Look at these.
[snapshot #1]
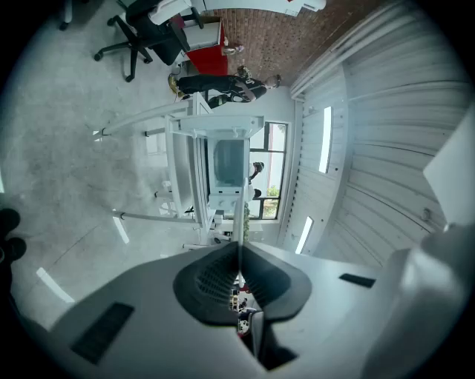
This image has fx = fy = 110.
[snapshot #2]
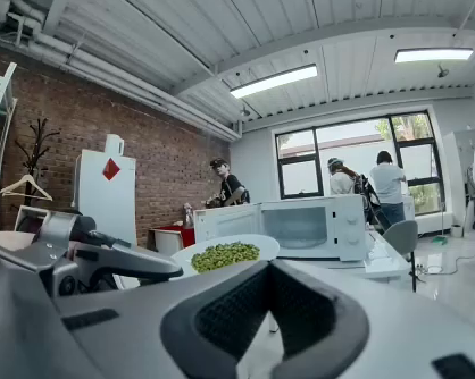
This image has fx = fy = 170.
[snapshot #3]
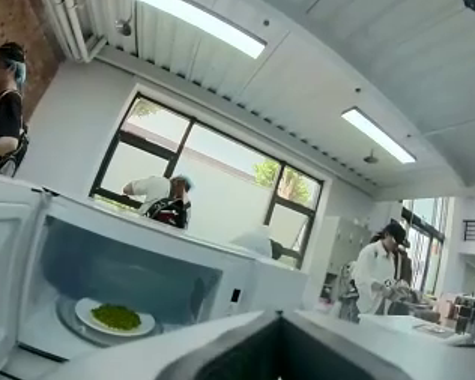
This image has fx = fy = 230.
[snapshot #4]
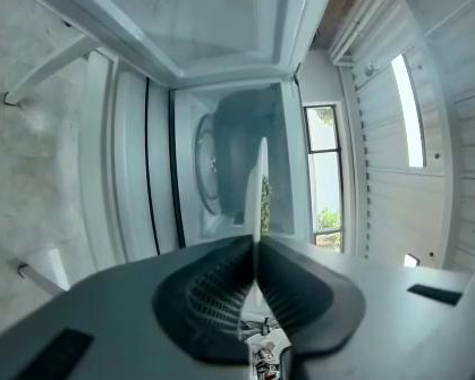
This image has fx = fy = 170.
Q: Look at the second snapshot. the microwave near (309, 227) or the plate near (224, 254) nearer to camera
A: plate
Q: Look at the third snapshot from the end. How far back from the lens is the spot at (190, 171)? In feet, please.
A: 9.2
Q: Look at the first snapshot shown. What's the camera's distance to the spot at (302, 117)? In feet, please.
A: 7.9
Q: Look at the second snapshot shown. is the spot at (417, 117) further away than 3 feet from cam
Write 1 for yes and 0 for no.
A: 1
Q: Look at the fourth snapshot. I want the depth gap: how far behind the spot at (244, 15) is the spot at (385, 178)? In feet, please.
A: 5.8
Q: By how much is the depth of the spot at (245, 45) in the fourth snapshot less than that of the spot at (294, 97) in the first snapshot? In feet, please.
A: 6.7
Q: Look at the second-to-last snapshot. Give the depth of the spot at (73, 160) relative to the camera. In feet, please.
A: 7.7
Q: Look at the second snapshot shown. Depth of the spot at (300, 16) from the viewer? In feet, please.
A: 3.5
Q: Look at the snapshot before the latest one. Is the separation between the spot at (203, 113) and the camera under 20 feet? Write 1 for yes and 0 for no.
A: 1
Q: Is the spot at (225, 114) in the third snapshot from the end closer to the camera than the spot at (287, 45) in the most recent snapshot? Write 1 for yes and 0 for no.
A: 0
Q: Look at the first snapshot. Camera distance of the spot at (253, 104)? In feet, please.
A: 8.0
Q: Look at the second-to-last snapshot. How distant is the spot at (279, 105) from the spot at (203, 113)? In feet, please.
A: 3.1
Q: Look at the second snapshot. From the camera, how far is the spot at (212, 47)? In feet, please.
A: 5.0
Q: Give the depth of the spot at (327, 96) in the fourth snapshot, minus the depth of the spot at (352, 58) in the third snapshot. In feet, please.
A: 2.7
